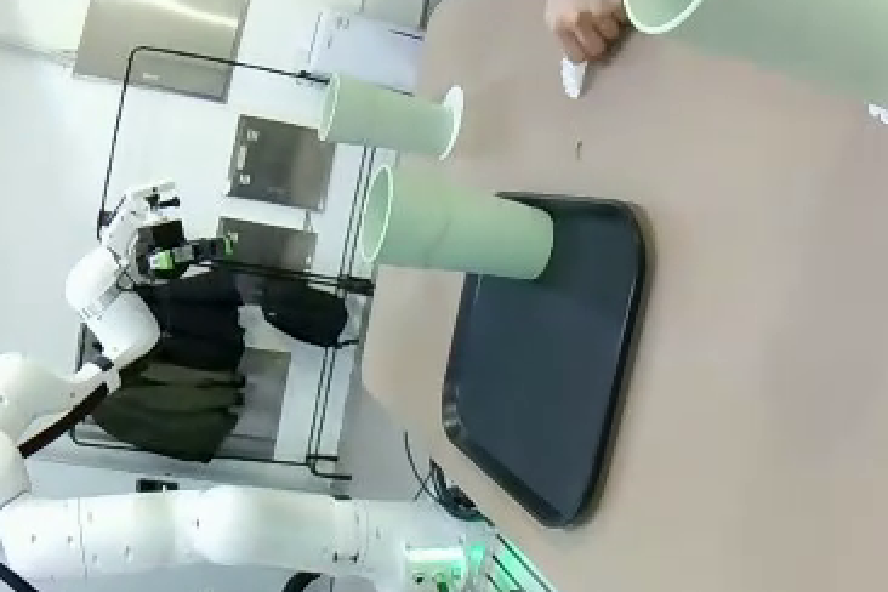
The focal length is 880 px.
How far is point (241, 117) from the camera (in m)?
4.340
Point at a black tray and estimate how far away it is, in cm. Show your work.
Location: (539, 348)
Opposite edges: (511, 493), (572, 199)
Size in pixels = √((572 − 511)² + (493 − 199)²) = 300 px
Actual size ≈ 26.5 cm
Depth = focal length × actual size ÷ size in pixels = 880 × 26.5 ÷ 300 = 77.7 cm
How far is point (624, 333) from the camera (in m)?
0.633
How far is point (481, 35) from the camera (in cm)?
103.1
